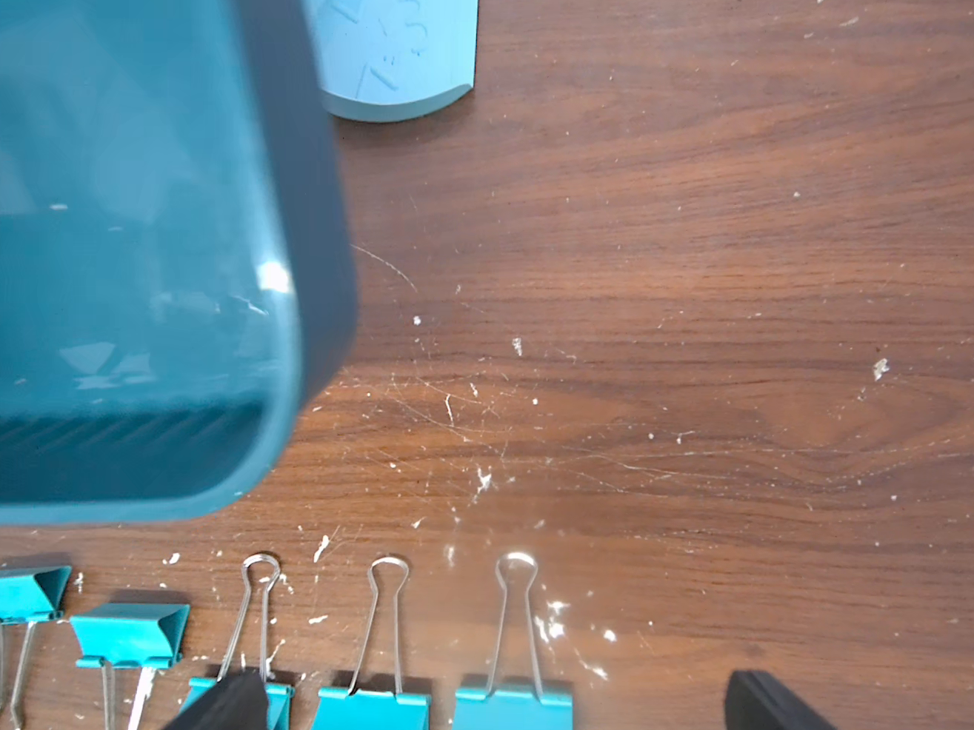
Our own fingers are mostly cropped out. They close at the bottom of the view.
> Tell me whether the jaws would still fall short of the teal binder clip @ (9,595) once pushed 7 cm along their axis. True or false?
True
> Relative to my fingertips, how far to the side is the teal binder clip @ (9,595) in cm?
Left 25.0 cm
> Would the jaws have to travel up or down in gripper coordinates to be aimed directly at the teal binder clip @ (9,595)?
Down
